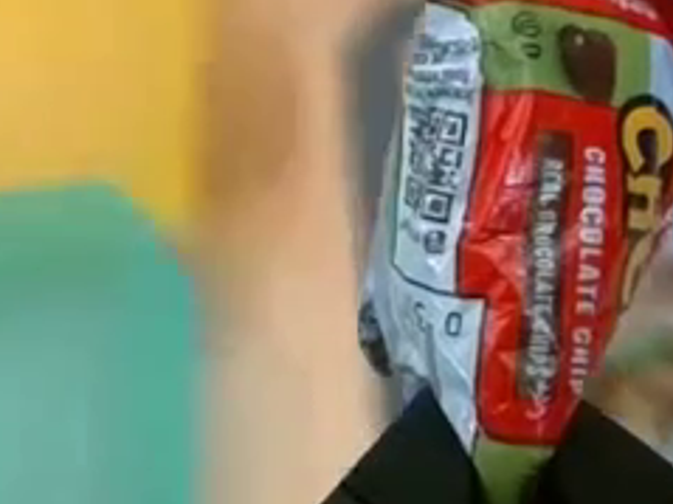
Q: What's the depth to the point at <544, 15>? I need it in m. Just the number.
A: 0.08
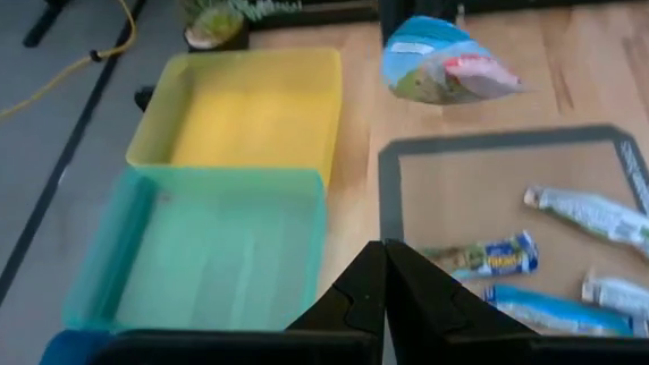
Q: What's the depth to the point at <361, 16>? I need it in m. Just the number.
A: 0.59
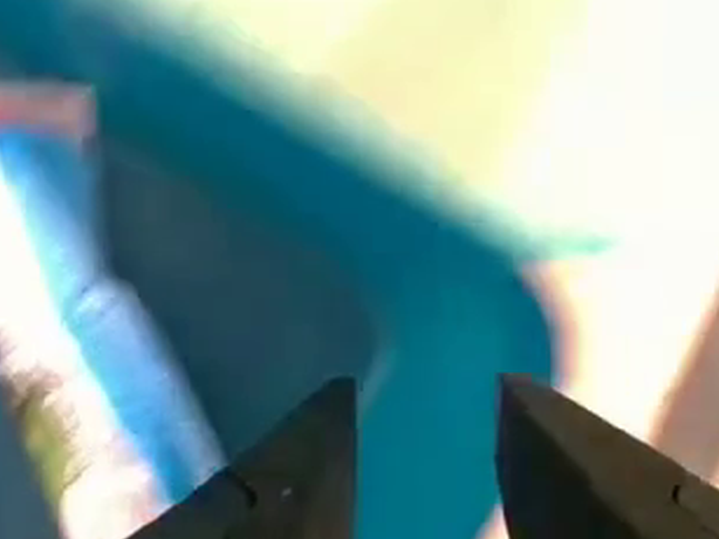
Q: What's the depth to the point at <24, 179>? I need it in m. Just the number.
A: 0.14
